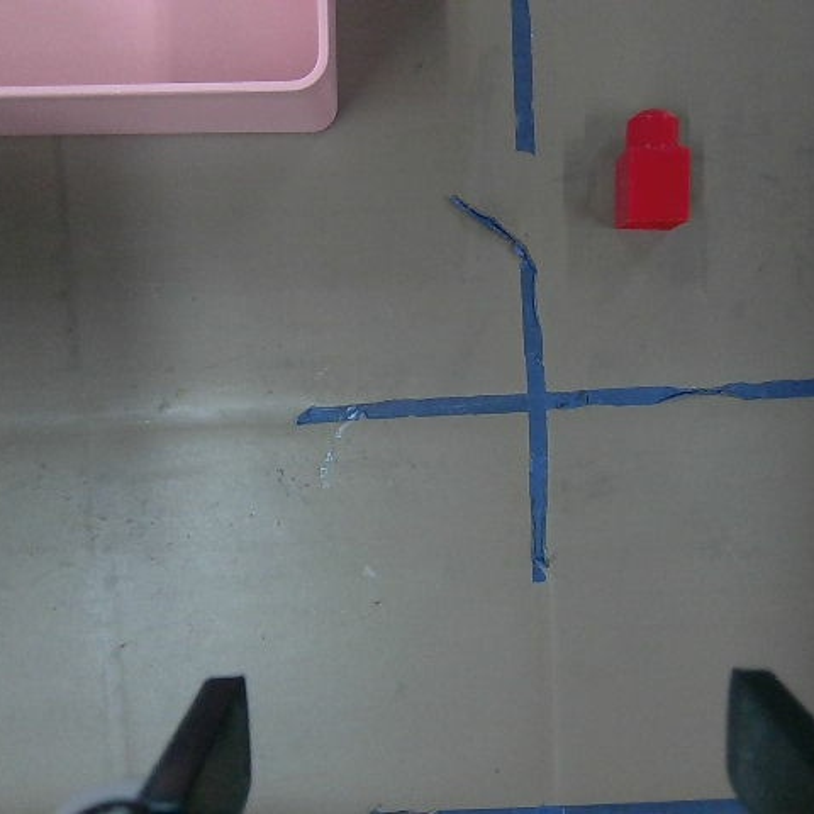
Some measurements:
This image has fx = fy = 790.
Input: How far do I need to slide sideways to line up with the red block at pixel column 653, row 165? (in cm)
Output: 10.1 cm right
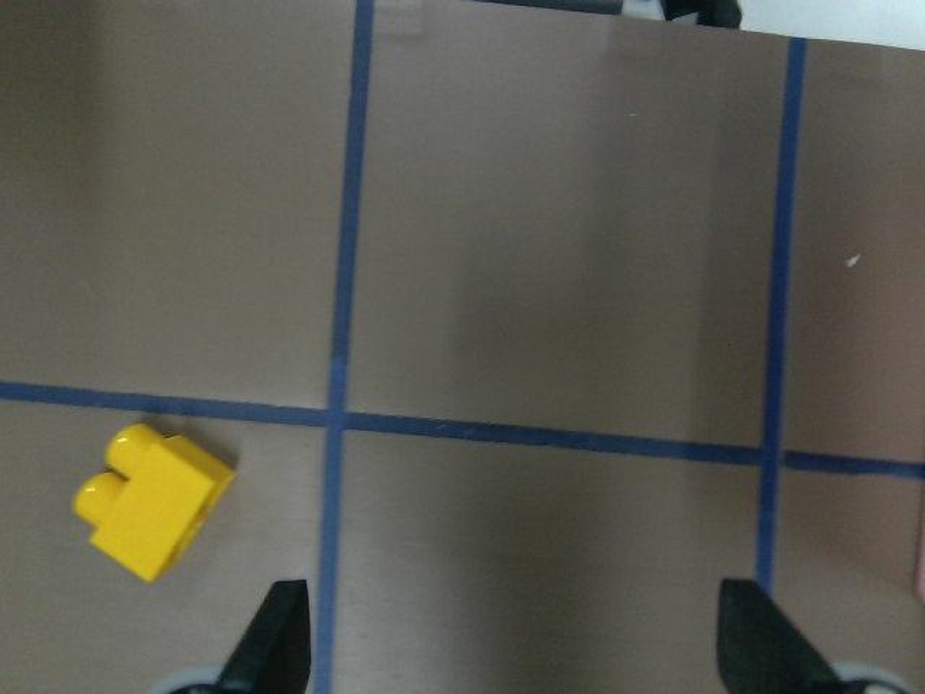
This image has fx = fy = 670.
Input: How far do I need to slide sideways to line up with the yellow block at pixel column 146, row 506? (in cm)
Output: 17.5 cm left
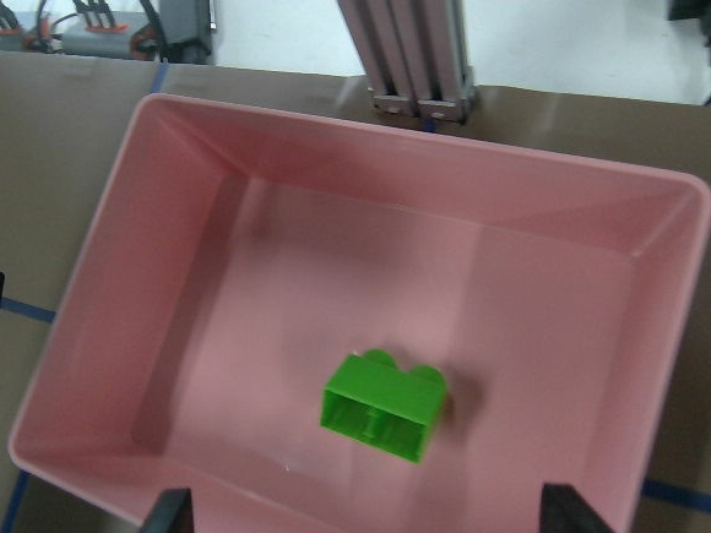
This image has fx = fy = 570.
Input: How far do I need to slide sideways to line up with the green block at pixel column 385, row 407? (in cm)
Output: 2.5 cm right
